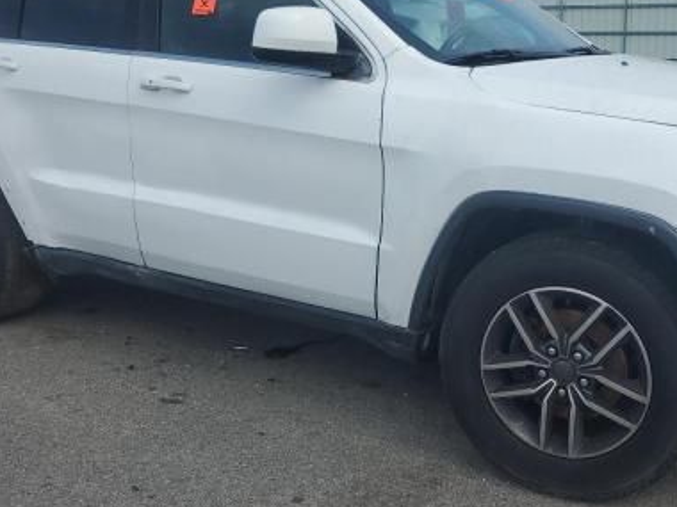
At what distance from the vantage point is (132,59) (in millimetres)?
4216

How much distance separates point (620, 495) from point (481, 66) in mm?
1499

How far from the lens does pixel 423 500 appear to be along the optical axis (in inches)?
133

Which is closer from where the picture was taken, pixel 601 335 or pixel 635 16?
pixel 601 335

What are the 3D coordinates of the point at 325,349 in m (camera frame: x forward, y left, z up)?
(4.82, 0.06, -0.45)

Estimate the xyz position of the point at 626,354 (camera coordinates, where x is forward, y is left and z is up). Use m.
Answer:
(3.15, -0.89, -0.32)

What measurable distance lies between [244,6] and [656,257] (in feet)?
6.08

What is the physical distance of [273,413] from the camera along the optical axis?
4.11 m

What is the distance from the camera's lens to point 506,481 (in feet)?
11.4

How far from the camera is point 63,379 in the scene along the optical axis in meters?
4.54

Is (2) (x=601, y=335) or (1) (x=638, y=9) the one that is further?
(1) (x=638, y=9)

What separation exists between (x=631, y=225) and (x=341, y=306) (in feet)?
3.81

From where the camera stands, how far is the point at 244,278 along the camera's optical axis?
13.0ft

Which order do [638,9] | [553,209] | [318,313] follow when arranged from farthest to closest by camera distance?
[638,9] → [318,313] → [553,209]

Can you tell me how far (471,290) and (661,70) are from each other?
1.19 m

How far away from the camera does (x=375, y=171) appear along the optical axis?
3.50 m

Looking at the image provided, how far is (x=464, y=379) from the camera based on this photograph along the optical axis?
341cm

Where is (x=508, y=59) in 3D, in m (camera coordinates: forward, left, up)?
(3.70, -0.62, 0.71)

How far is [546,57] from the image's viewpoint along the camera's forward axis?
12.6ft

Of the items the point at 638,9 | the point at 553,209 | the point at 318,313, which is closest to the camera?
the point at 553,209

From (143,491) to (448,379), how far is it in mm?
1083

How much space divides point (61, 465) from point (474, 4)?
2386 mm

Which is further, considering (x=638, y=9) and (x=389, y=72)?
(x=638, y=9)
